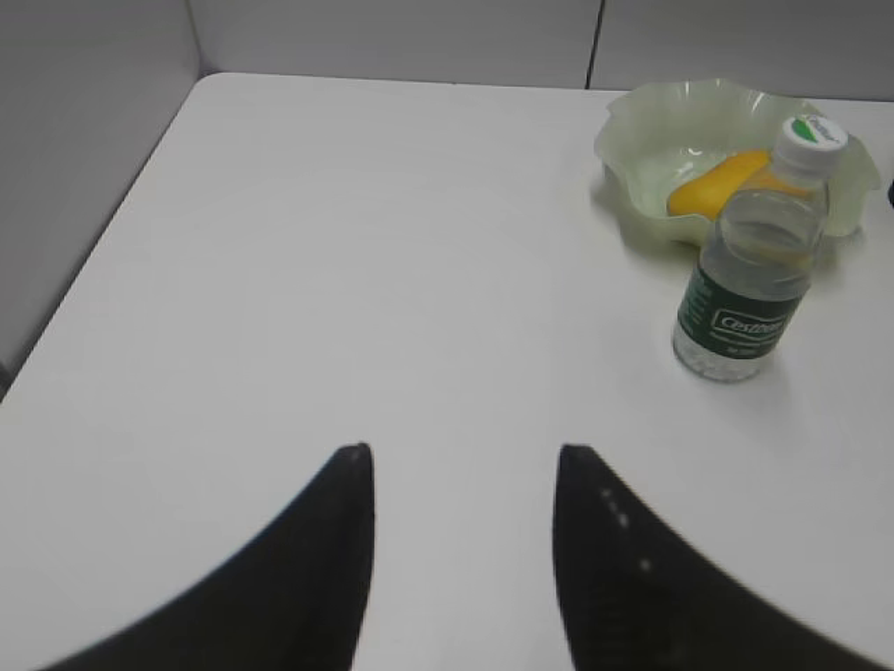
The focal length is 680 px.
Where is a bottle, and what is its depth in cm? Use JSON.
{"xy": [749, 283], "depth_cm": 38.6}
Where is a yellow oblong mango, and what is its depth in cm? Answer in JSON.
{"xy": [706, 195], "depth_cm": 51.3}
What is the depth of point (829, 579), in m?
0.359
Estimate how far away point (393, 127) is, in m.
0.646
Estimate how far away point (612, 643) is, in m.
0.084
